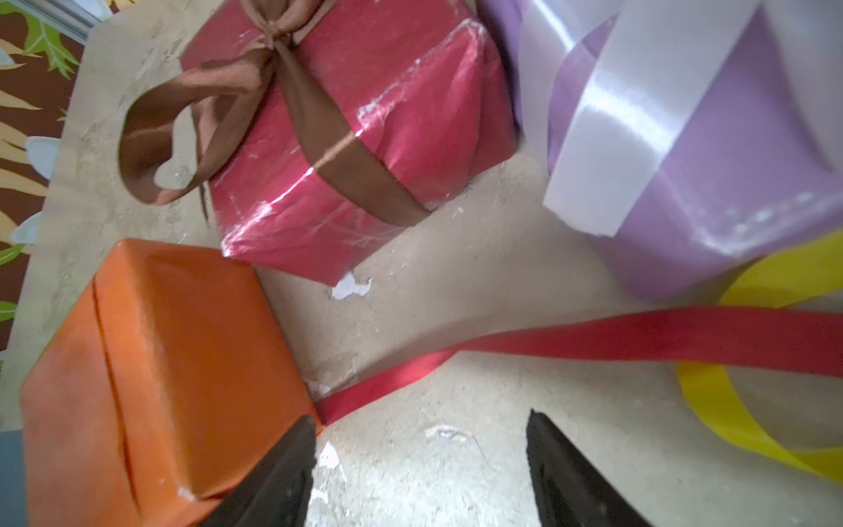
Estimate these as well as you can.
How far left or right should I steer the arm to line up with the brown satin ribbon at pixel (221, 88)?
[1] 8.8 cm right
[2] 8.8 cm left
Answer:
[2] 8.8 cm left
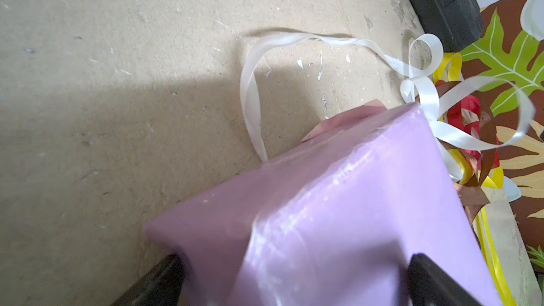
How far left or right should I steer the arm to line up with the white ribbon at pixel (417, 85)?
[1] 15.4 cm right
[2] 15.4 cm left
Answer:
[1] 15.4 cm right
